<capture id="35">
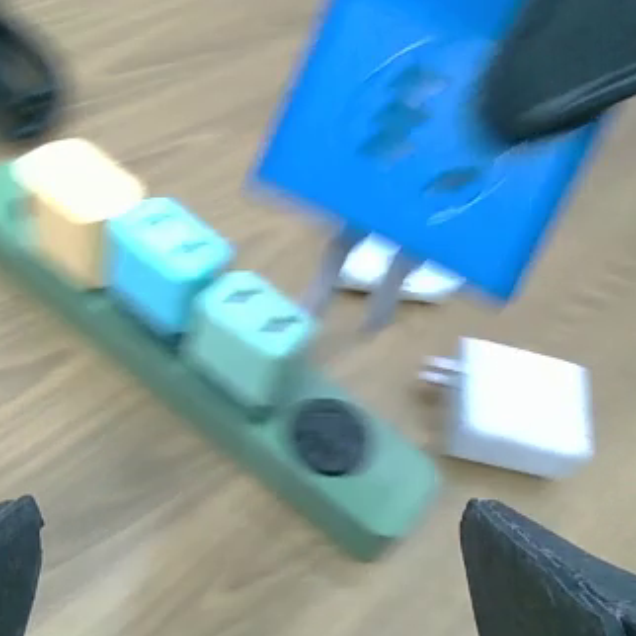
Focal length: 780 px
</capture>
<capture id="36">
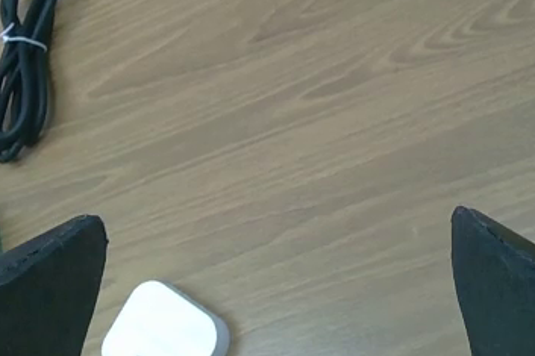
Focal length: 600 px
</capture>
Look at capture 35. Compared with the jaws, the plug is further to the right in the image.
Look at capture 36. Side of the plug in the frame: left.
